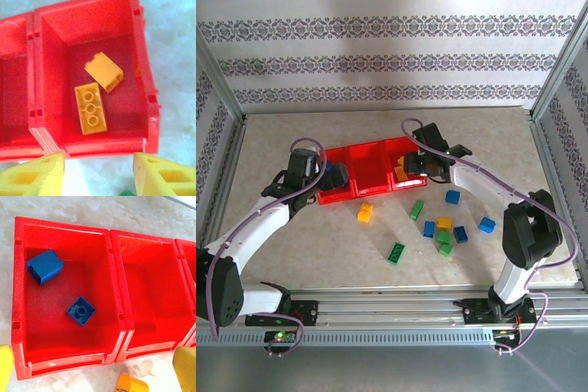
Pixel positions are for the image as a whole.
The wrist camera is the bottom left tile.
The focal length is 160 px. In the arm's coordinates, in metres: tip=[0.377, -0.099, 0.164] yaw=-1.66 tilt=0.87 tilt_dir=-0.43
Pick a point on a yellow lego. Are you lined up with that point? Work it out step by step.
Yellow lego: pixel (131, 384)
Where the gripper would land if it went straight down: (59, 354)
Gap right in the picture ~ 0.100 m
Gap up in the picture ~ -0.038 m
Picture right, in the arm's axes = (cos(yaw), sin(yaw)) = (cos(-1.66), sin(-1.66)) = (-0.089, -0.996)
Picture up, in the arm's axes = (-sin(yaw), cos(yaw)) = (0.996, -0.089)
Move = gap right * picture right + gap up * picture up = 0.100 * (-0.089, -0.996) + (-0.038) * (0.996, -0.089) = (-0.047, -0.096) m
New position = tip + move = (0.377, -0.099) + (-0.047, -0.096) = (0.330, -0.195) m
Distance to move = sqrt((-0.047)**2 + (-0.096)**2) = 0.107 m
Lined up (within 0.02 m)? 0.107 >= 0.02, so no
